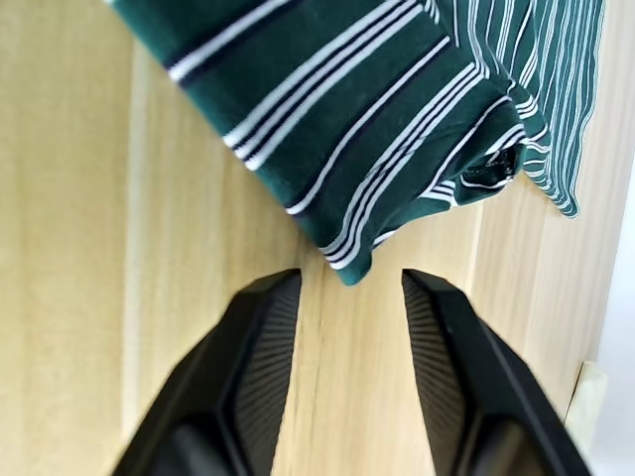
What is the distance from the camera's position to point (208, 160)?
0.089 metres

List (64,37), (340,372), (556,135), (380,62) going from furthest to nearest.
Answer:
(556,135) > (340,372) > (380,62) > (64,37)

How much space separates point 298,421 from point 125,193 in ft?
0.358

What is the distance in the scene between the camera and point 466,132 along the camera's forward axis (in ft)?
0.446

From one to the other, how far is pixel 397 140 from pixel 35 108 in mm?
109

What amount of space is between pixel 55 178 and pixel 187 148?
3.3cm

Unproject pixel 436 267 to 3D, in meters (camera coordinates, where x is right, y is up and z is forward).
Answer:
(0.068, -0.008, 0.177)

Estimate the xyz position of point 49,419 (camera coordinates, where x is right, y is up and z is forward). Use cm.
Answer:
(-7.7, -4.7, 8.4)

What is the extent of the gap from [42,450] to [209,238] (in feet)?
0.249

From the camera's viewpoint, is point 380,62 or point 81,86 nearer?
point 81,86

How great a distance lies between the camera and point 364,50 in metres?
0.099

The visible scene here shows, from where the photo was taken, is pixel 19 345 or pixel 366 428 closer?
pixel 19 345

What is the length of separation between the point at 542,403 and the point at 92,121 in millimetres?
120

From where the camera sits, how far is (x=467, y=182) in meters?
0.163

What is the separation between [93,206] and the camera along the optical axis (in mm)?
80

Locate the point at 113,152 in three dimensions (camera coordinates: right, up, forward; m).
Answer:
(-0.055, 0.027, 0.080)

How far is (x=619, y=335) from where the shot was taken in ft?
1.855

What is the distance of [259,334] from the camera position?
2.54 inches

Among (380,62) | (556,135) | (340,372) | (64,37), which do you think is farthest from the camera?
(556,135)

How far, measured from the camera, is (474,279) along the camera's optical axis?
21.1 cm

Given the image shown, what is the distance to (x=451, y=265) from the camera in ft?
0.621

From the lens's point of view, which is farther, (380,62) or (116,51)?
(380,62)

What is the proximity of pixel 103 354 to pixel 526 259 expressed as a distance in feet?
0.994
